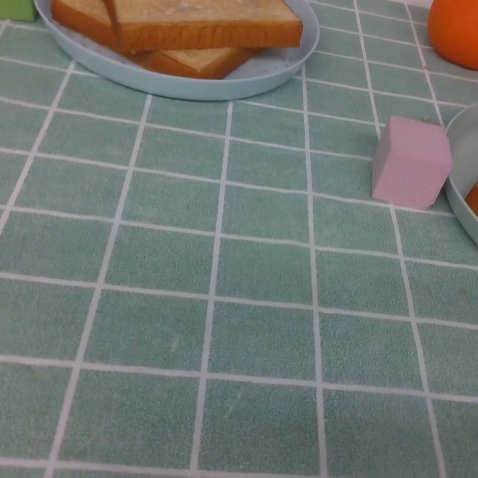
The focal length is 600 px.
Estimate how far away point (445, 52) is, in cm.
49.2
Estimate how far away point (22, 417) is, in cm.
21.7
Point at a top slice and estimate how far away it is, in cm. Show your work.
Pixel: (157, 24)
Edge pixels: (115, 25), (302, 25)
Span in pixels = 302 - 115 = 187 px
Real span: about 11.8 cm
Depth = focal length * real span / span in pixels = 600 * 11.8 / 187 = 37.9 cm
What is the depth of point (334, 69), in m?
0.455
